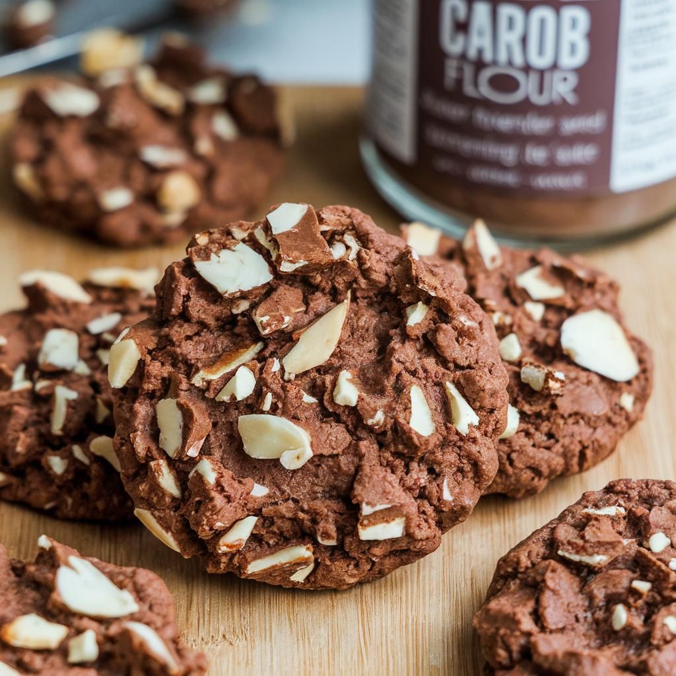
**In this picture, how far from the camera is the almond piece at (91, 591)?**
around 11.0 inches

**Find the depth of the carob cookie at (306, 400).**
around 11.5 inches

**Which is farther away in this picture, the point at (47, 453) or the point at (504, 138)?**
the point at (504, 138)

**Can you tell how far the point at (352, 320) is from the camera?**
around 11.8 inches

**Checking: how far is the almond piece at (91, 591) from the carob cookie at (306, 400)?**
around 1.9 inches

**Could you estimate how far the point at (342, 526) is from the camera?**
around 11.4 inches

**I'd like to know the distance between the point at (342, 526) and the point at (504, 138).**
around 4.7 inches

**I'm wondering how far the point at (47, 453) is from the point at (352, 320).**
around 2.5 inches

